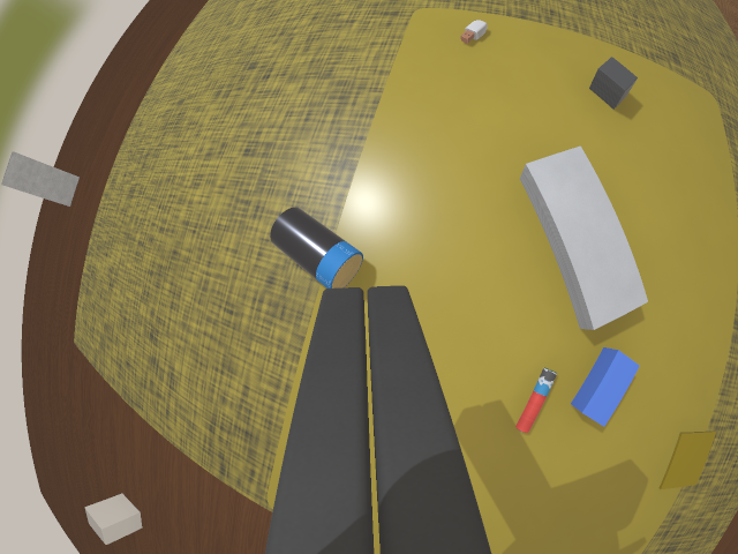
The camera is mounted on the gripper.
**If I'm looking through this camera, how far away is the tile at x=678, y=443? No need to be exact.**
Approx. 0.13 m

**Could you figure out which of point x=567, y=82 and the block at x=585, y=237 is farther away?**
Point x=567, y=82

**What's the distance to the battery at x=316, y=248 from the camera position? No need to be exact.**
Approx. 0.20 m

